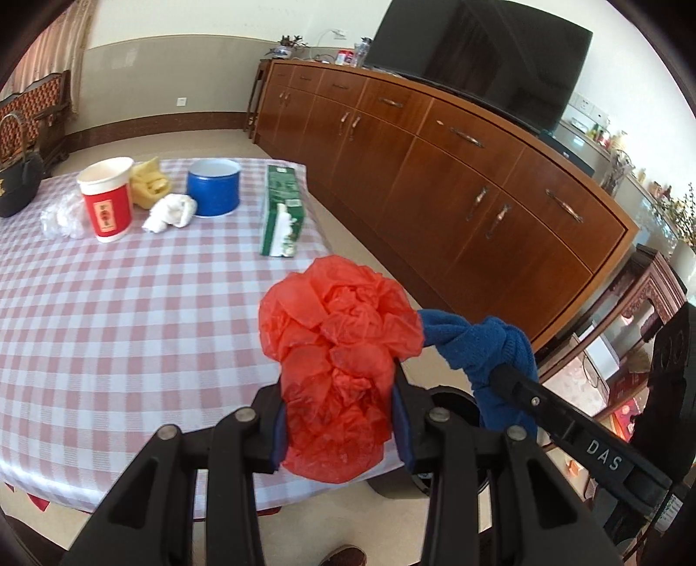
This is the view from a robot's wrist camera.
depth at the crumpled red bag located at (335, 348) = 92 millimetres
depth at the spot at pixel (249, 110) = 1950 millimetres
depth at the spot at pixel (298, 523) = 411 millimetres
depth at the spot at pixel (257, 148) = 1832 millimetres
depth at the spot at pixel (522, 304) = 687 millimetres
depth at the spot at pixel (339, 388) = 85 millimetres
